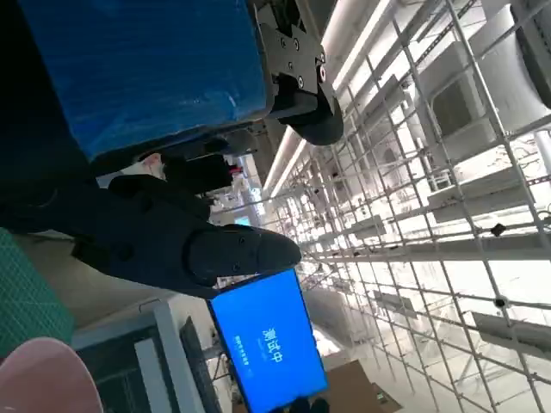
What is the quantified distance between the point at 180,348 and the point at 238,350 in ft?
0.786

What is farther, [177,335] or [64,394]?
[177,335]

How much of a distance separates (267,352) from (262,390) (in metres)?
0.139

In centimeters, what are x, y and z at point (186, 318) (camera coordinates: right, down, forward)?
(-30.7, 38.5, 117.5)

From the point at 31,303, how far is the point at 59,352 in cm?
17.2

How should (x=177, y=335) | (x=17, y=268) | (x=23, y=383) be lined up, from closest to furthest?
(x=23, y=383)
(x=17, y=268)
(x=177, y=335)

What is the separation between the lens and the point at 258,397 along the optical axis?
1187mm

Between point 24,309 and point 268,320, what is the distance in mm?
843

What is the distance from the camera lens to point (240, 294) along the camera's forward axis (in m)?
1.154

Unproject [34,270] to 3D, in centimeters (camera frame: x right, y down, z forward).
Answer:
(-34.6, 9.0, 48.3)

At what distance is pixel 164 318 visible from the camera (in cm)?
98.7

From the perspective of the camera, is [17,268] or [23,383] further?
[17,268]

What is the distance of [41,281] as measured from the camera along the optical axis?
0.493 metres

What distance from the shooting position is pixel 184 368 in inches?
39.45

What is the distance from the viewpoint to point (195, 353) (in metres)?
1.146

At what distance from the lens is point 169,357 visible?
0.993 m

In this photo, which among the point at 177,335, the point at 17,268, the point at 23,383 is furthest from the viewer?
the point at 177,335

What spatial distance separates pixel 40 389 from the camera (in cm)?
30.5

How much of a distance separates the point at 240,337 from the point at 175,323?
258 mm

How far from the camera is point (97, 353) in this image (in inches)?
38.86

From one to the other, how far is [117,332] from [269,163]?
15.622 feet

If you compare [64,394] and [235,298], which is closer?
[64,394]

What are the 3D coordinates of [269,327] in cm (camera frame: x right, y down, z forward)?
(-1.9, 41.5, 117.8)
